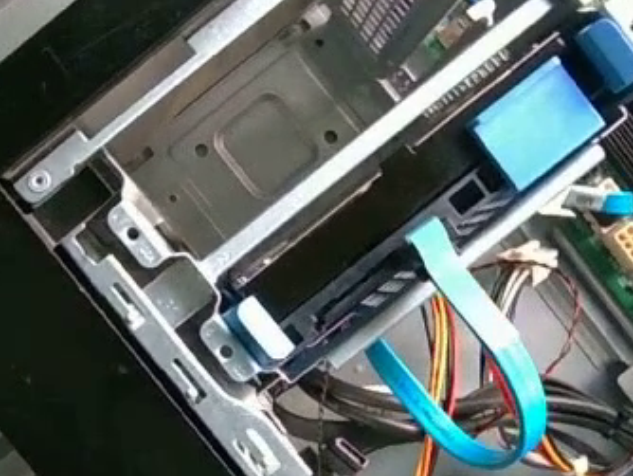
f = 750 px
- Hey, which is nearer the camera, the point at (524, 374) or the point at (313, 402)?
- The point at (524, 374)
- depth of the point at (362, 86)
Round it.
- 0.34 m
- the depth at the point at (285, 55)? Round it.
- 0.34 m
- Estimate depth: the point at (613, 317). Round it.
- 0.35 m
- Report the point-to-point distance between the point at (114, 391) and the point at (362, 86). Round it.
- 0.22 m
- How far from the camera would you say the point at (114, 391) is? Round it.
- 0.16 m
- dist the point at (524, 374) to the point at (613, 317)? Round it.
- 0.19 m
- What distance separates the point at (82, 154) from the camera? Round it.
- 0.17 m
